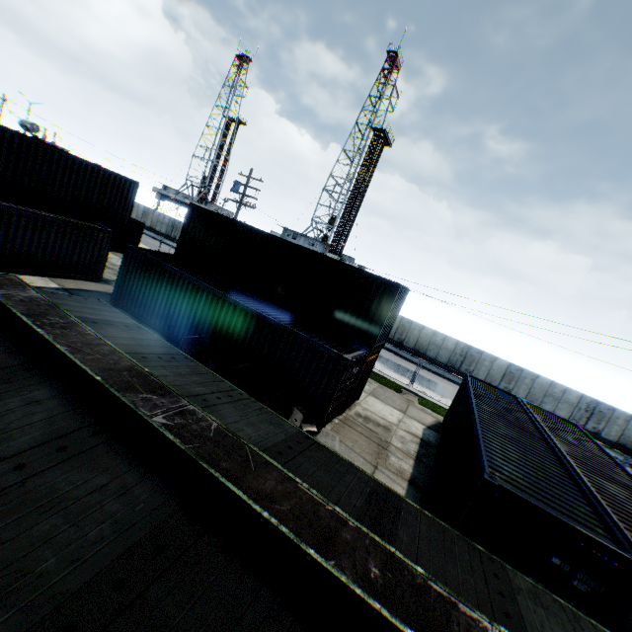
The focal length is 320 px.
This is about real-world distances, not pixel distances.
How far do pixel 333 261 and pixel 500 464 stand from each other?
941 cm

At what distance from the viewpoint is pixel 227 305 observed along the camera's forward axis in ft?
42.1

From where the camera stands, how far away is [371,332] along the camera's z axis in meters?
13.1

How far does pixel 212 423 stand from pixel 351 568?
5.50 ft

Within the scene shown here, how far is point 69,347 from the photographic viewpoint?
11.0ft

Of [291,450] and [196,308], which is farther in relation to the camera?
[196,308]

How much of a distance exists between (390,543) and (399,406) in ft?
50.2

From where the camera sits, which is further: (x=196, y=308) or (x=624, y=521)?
(x=196, y=308)

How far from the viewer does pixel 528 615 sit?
2635 millimetres

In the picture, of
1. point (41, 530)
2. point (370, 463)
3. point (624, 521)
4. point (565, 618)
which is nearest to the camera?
point (41, 530)

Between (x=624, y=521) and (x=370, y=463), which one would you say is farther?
(x=370, y=463)

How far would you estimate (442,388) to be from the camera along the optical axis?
84.6 feet

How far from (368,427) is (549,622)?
10906mm

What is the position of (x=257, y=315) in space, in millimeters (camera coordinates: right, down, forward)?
(-2273, -19, 12227)

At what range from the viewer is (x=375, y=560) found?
226 centimetres

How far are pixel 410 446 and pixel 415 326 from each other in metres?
22.3

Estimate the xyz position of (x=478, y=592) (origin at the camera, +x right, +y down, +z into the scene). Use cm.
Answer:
(135, 230, 262)

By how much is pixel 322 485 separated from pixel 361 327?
34.2 ft

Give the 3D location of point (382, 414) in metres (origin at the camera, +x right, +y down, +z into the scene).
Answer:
(3.22, 4.75, 15.27)

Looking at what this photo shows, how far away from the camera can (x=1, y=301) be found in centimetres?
372

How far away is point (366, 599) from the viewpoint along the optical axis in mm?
1951

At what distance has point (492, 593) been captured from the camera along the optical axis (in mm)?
2693

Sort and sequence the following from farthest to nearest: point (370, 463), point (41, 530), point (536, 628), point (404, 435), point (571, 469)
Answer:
1. point (404, 435)
2. point (370, 463)
3. point (571, 469)
4. point (536, 628)
5. point (41, 530)
